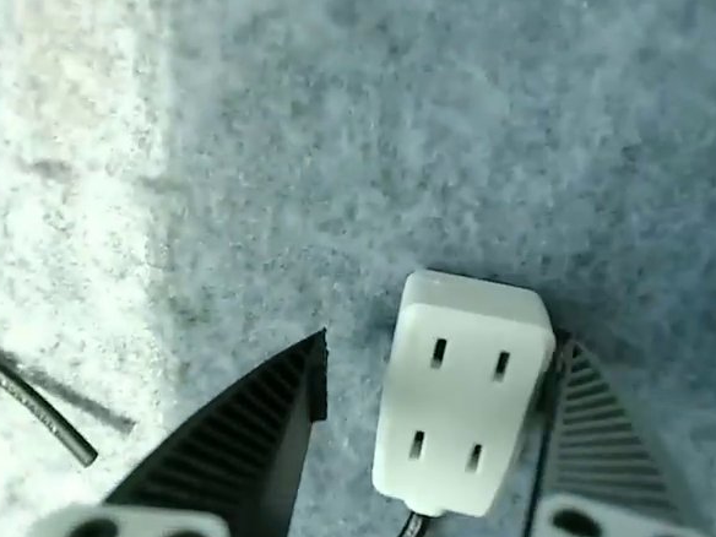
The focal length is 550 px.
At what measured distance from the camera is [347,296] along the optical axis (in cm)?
12.5

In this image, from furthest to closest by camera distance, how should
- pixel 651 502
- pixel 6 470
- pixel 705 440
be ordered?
1. pixel 6 470
2. pixel 705 440
3. pixel 651 502

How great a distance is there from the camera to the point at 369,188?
0.116m

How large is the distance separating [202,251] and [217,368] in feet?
0.100

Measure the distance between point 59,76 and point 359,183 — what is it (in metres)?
0.068

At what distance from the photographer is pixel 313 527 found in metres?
0.149

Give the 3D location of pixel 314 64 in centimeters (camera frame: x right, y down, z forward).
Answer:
(-0.9, -4.0, 10.9)

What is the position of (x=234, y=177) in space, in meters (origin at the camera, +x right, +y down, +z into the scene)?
(-0.027, -0.020, 0.119)

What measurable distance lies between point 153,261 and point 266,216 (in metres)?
0.030

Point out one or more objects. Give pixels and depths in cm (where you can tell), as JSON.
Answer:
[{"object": "white outlet block", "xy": [461, 408], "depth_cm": 10.9}, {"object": "loose black cable", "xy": [25, 401]}]

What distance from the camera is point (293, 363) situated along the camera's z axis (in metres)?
0.114

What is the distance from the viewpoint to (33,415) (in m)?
0.152

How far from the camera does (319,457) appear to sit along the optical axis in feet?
0.463

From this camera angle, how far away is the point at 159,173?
0.122m

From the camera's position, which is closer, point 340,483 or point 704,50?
point 704,50

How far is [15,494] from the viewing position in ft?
0.538

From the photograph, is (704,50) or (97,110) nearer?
(704,50)
